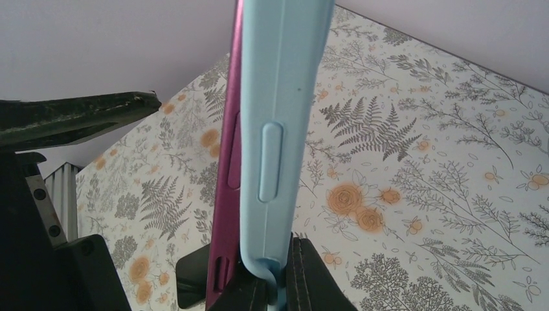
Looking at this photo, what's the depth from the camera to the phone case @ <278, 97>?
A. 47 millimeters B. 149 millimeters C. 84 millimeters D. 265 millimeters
A
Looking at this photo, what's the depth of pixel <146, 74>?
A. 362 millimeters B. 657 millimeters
B
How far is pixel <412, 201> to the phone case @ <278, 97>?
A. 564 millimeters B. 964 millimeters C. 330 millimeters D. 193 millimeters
C
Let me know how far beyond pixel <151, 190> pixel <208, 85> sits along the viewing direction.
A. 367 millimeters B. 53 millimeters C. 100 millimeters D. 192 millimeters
C
